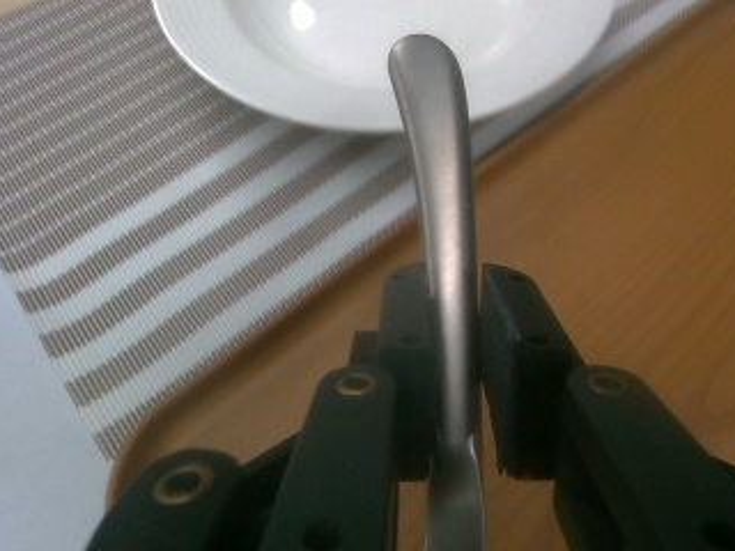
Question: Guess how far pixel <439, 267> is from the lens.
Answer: 95 millimeters

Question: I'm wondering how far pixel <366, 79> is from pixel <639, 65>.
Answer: 128 millimeters

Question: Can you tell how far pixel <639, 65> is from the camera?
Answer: 223 millimeters

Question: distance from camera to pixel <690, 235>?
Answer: 192 millimeters

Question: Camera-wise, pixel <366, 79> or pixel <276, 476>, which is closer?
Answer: pixel <276, 476>

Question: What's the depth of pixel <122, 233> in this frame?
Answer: 216 millimeters

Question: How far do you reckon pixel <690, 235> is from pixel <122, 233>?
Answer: 234 millimeters

